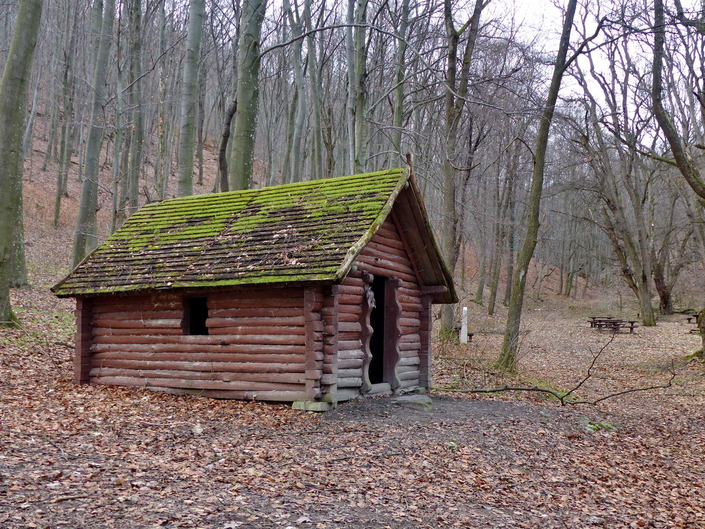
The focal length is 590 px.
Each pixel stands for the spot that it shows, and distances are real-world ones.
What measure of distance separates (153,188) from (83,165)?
13.6ft

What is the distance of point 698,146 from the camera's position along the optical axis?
14.9 meters

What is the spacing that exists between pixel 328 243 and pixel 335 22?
19.0 meters

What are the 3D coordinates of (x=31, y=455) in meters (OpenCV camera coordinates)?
(-3.60, 2.14, 6.62)

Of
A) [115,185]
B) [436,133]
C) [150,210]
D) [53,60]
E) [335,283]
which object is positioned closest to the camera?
[335,283]

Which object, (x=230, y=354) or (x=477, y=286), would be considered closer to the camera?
(x=230, y=354)

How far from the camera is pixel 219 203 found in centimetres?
1321

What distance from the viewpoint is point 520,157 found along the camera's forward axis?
28359 millimetres

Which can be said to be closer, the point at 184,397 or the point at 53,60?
the point at 184,397

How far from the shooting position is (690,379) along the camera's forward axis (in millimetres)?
16578

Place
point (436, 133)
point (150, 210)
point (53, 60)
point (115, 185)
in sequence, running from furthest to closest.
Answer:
point (53, 60) > point (436, 133) > point (115, 185) > point (150, 210)

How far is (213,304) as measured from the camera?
1091cm

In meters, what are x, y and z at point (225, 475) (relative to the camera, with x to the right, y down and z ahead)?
(-1.43, 2.37, 6.65)

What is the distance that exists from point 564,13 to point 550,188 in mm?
18486

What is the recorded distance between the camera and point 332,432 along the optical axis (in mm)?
8773

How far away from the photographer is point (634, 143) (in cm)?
2467

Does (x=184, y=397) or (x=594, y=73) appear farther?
(x=594, y=73)

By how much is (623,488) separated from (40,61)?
37.0 meters

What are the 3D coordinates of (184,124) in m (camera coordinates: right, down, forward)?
(-4.52, -3.75, 15.84)

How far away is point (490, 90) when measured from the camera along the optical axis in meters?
22.5

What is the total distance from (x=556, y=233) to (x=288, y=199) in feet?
125

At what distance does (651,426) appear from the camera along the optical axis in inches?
470

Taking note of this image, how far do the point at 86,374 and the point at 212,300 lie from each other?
11.1ft
